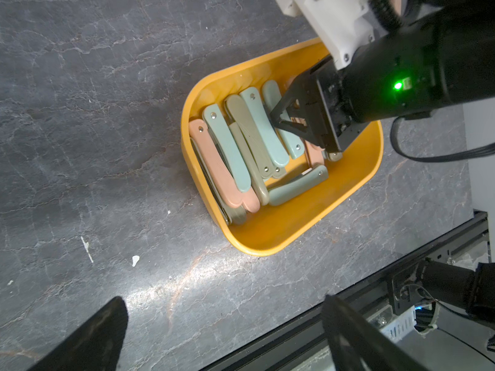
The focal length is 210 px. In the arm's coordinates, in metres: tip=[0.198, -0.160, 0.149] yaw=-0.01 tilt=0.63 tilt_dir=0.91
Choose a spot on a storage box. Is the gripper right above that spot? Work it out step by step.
Storage box: at (269, 229)
Spot straight below the gripper: (170, 239)
Offset right in the picture ≈ 0.100 m
Offset up in the picture ≈ 0.009 m
Picture right, in the arm's axes = (cos(yaw), sin(yaw)) = (cos(-0.01), sin(-0.01)) = (1.000, -0.010)
Picture up, in the arm's axes = (-sin(yaw), cos(yaw)) = (0.010, 1.000)
Move = offset right × picture right + offset up × picture up = 0.100 × (1.000, -0.010) + 0.009 × (0.010, 1.000) = (0.100, 0.008) m
New position = tip + move = (0.198, -0.160) + (0.100, 0.008) = (0.298, -0.152) m
Length of the move = √(0.100² + 0.008²) = 0.100 m
Lined up (within 0.02 m)? 0.100 ≥ 0.02, so no
